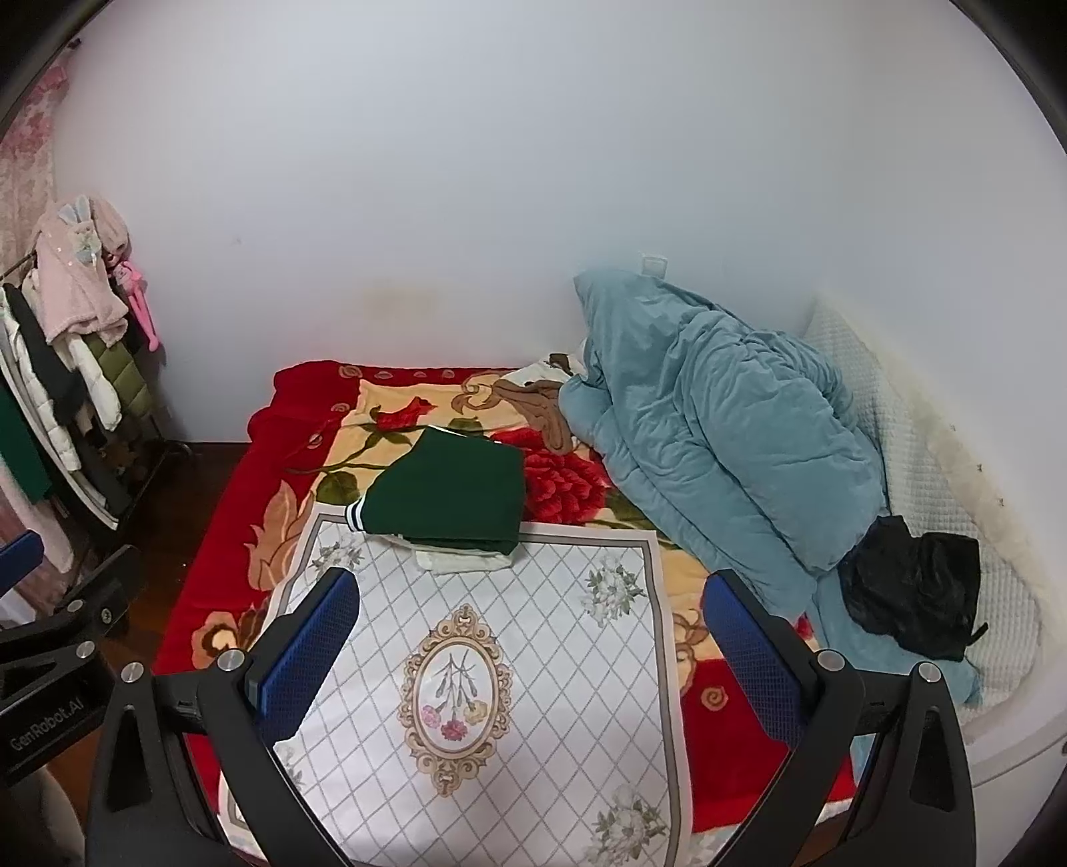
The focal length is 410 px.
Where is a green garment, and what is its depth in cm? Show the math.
Location: (465, 513)
Edge pixels: (377, 477), (523, 508)
Size in pixels = √((523 - 377)² + (508 - 477)²) = 149 px
True size ≈ 42.1 cm
Distance from the camera = focal length · true size / size in pixels = 410 · 42.1 / 149 = 115.8 cm
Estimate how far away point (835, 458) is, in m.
0.865
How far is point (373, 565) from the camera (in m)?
1.013
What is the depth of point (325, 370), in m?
1.493
